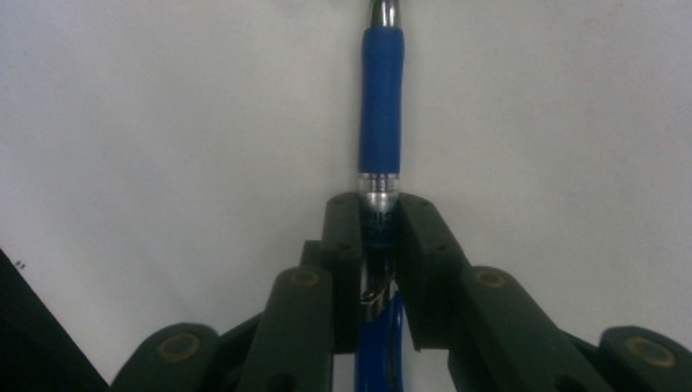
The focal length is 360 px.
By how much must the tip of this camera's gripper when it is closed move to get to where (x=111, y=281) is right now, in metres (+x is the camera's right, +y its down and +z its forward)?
(-0.085, 0.021, 0.002)

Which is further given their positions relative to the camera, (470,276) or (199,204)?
(199,204)

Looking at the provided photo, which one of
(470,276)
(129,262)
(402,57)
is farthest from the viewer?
(129,262)

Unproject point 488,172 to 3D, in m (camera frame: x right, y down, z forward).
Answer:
(0.044, -0.007, 0.109)

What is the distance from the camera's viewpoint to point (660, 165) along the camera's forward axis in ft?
0.35

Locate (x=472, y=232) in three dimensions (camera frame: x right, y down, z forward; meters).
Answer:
(0.040, 0.012, 0.111)

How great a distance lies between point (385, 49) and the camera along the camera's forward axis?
8.4cm

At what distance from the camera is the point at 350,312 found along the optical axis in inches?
2.74

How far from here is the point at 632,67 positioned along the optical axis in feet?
0.34

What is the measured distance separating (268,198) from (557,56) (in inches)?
3.80

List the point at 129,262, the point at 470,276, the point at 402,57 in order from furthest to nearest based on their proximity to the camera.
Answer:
the point at 129,262 > the point at 402,57 > the point at 470,276

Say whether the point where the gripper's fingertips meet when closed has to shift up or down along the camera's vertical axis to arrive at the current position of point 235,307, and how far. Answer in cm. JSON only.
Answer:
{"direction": "down", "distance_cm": 3.0}

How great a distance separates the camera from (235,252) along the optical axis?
11.3cm

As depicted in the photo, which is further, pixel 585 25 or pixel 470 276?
pixel 585 25

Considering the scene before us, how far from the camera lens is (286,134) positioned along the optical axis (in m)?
0.11

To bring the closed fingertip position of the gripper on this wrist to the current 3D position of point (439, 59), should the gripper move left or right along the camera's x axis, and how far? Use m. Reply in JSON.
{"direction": "right", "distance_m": 0.019}

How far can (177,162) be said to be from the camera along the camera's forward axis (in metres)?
0.11

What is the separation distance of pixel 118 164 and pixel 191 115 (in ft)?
0.09

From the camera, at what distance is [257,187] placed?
11.0 cm

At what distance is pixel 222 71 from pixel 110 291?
0.263 ft

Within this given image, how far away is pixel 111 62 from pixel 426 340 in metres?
0.12

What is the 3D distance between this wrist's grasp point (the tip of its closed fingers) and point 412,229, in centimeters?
3.5

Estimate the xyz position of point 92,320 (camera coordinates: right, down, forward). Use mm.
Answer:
(-84, 41, 116)

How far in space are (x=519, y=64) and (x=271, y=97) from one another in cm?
7.5

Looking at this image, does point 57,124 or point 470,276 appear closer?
point 470,276

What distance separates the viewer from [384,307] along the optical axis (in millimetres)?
91

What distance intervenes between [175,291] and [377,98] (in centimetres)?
8.9
